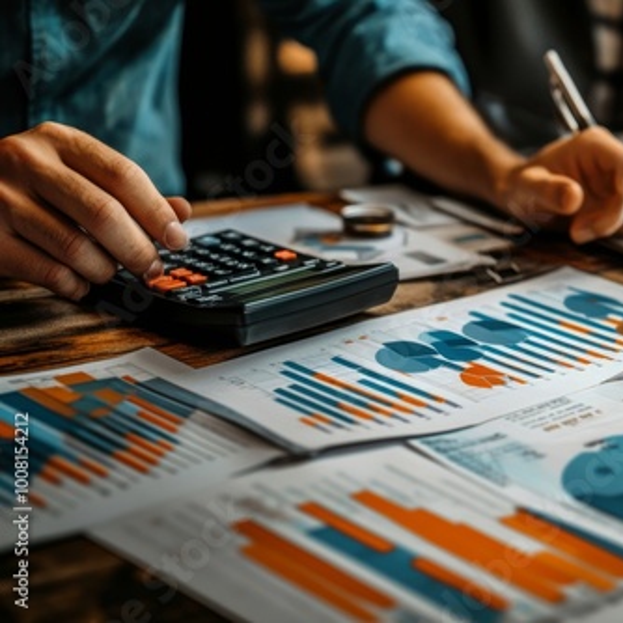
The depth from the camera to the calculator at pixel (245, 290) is 0.93 m.
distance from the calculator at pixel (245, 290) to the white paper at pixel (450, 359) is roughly 0.11 m
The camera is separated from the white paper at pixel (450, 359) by 0.92 m.
